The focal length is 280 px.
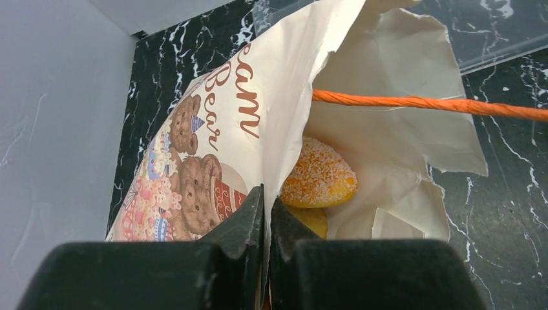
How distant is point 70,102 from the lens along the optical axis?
1.467 feet

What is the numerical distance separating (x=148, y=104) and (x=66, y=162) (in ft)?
0.512

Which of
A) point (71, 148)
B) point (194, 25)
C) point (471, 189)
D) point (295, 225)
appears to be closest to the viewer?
point (295, 225)

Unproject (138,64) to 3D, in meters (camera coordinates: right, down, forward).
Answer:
(-0.253, -0.182, 0.539)

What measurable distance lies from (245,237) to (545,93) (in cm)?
34.6

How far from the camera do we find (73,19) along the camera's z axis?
478 millimetres

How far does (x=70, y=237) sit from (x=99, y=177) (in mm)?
100

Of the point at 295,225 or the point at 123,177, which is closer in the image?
the point at 295,225

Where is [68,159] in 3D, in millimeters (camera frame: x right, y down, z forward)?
(-310, 2, 428)

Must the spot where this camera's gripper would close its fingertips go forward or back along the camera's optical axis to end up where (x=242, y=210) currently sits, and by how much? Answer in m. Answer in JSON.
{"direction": "back", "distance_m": 0.045}

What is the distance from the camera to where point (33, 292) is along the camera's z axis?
0.098ft

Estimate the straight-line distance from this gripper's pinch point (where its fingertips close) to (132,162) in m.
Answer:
0.377

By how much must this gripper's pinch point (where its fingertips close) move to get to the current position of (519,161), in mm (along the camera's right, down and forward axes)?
(237, -15, 109)

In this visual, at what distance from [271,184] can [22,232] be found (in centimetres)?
41.4

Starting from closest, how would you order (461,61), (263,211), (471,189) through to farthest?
(263,211) < (471,189) < (461,61)

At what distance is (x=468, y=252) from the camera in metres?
0.251

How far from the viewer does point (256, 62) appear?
14.4 cm

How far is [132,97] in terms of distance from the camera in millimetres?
511

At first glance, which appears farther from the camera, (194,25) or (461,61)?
(194,25)

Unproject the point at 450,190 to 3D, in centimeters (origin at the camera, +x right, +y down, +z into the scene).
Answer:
(17.8, 3.3, 27.2)

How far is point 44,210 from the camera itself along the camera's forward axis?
0.385 m

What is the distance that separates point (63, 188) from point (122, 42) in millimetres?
324

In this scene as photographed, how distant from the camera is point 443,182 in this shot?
0.276 meters

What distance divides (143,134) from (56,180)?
140 millimetres

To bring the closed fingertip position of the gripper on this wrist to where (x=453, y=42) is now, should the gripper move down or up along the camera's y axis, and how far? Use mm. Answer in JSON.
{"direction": "up", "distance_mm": 153}

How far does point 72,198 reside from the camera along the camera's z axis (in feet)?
1.379
